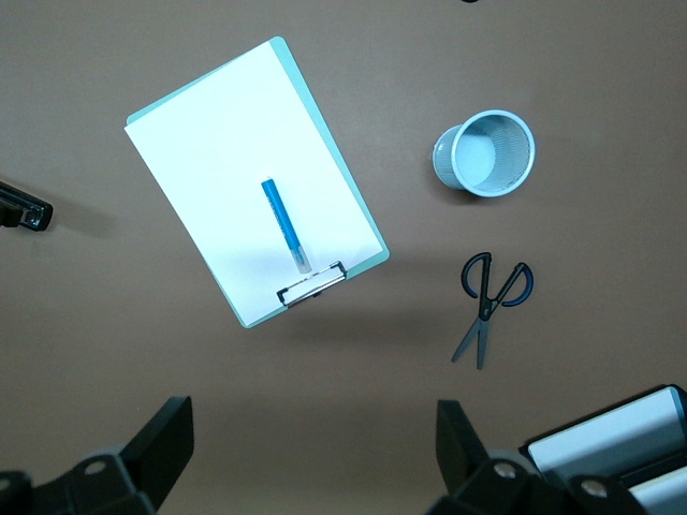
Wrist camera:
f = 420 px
The depth of the point at x=220, y=233 is 54.2 centimetres.
The point at x=279, y=428 is at a depth of 59.3 centimetres.
The point at x=394, y=267 sits 55.6 centimetres from the camera.
A straight line from the point at x=412, y=98 to the point at x=220, y=233 would be 30.0 centimetres long.
The point at x=74, y=426 lies at roughly 58.7 centimetres from the camera.
The range from the camera to the point at x=412, y=98 is 51.9 centimetres.
